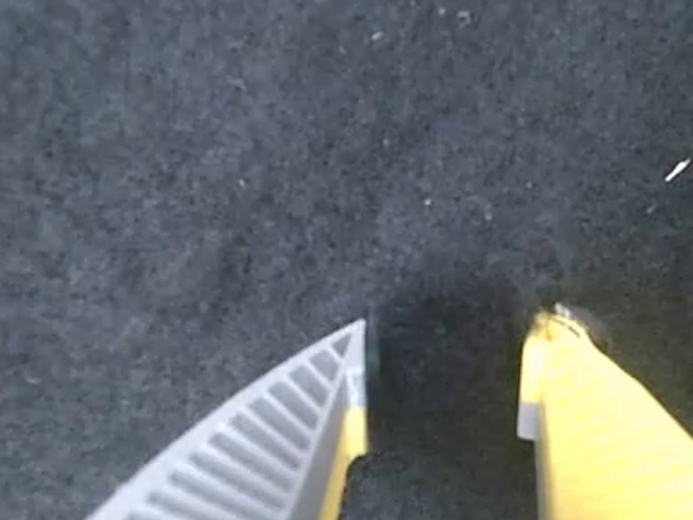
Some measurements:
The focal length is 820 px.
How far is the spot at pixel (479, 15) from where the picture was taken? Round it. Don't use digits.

twelve centimetres

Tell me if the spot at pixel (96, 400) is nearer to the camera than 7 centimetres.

nope

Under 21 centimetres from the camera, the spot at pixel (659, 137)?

yep

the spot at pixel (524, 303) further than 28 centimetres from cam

nope

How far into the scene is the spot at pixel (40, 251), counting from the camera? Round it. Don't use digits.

thirteen centimetres

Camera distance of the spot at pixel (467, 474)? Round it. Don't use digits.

thirteen centimetres

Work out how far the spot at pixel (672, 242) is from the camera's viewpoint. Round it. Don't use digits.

twelve centimetres

